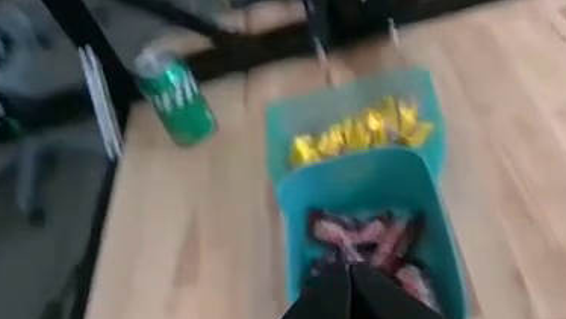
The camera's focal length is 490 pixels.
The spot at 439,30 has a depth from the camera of 0.691 m.
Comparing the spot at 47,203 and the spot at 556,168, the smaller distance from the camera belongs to the spot at 556,168.
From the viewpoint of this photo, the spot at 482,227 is 0.466 m away.
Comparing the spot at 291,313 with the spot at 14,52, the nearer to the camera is the spot at 291,313.
